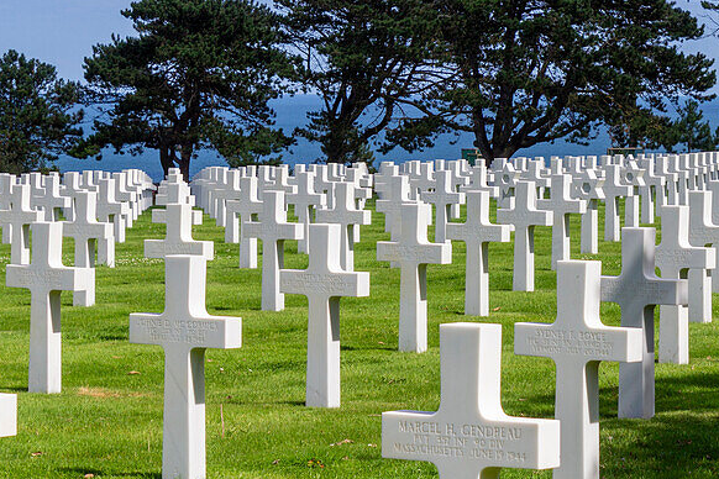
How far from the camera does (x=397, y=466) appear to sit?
9018 millimetres

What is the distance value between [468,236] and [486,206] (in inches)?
14.3

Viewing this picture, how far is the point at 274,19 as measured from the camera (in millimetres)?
56772

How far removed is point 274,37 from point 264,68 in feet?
4.93

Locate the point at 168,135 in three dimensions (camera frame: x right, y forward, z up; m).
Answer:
(-6.44, 55.54, 3.51)

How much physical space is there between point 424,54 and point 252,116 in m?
6.40

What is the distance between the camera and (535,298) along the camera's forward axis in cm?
1678

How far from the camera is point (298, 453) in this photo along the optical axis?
31.2ft

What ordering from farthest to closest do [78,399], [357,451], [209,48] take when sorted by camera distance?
[209,48] → [78,399] → [357,451]

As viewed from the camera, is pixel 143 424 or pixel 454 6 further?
pixel 454 6

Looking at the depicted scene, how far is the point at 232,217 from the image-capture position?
2549cm

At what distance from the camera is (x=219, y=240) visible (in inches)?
1054

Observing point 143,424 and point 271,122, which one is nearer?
point 143,424

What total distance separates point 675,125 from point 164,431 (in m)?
57.9

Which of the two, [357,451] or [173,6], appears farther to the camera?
[173,6]

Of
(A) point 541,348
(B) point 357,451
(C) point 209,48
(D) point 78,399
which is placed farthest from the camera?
(C) point 209,48

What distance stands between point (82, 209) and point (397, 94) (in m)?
38.1

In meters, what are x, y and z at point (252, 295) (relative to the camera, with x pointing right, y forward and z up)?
(-1.18, 18.00, -0.62)

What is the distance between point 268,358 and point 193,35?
42.4 m

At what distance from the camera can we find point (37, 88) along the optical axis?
6376 cm

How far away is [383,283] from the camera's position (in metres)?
19.3

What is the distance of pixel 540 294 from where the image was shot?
56.3 ft

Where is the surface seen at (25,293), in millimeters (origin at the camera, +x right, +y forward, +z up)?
(-3985, 19601, -646)
